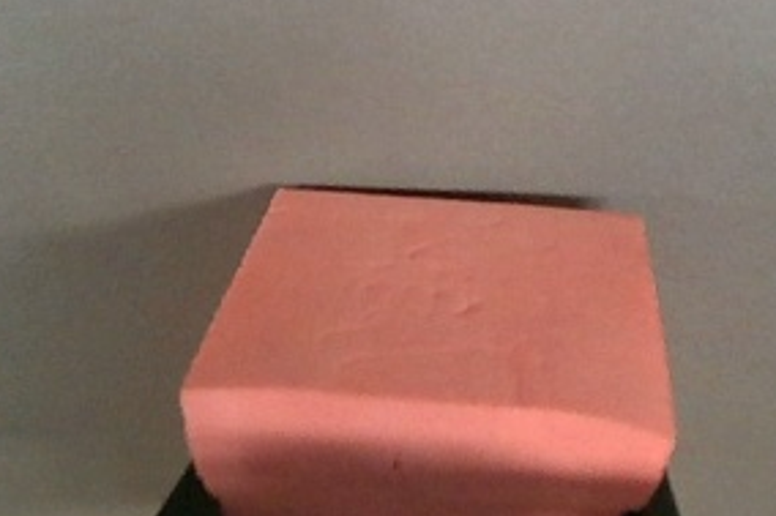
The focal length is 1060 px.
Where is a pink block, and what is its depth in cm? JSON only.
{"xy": [424, 397], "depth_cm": 12.7}
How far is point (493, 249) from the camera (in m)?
0.165
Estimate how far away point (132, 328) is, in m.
0.192
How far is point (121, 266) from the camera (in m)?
0.187
